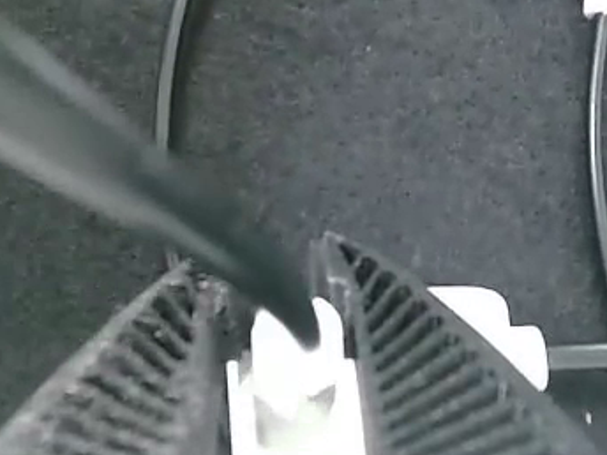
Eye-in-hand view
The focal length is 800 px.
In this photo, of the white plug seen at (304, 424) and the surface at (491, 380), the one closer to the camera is the surface at (491, 380).
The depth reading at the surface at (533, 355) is 131mm.
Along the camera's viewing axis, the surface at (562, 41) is 164mm out.
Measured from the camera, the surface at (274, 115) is 160mm away.
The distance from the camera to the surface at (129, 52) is 160mm.
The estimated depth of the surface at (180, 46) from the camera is 161mm.
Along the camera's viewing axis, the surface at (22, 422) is 93mm out.
